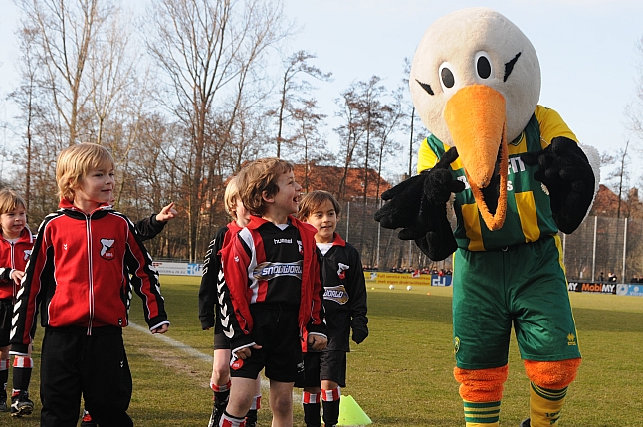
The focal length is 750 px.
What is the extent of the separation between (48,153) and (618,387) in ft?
135

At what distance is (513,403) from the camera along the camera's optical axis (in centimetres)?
652

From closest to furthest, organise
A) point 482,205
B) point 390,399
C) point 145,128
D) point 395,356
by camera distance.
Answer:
point 482,205, point 390,399, point 395,356, point 145,128

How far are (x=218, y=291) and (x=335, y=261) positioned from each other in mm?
1308

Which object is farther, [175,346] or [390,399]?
[175,346]

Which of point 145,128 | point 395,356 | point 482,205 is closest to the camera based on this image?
point 482,205

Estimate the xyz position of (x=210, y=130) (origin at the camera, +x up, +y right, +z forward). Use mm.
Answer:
(4971, -6683, 45255)

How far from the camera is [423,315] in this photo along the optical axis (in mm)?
17990

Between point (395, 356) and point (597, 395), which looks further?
point (395, 356)

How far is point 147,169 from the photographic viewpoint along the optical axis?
153 ft

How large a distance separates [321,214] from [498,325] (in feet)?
5.11

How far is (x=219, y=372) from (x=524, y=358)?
2.06 metres

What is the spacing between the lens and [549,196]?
12.9 feet

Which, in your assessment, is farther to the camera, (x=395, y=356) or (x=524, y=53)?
(x=395, y=356)

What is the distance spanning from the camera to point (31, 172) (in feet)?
144

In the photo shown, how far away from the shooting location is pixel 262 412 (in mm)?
5838

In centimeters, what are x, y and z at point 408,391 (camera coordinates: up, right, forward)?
(-168, 82, 706)

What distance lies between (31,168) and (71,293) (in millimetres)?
43941

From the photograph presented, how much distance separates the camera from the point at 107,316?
384cm

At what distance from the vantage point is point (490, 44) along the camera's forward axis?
13.1ft

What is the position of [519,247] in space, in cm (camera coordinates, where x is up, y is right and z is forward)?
(-18, 104, 394)

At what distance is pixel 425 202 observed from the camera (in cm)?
396

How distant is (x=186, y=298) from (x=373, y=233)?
29.2 m
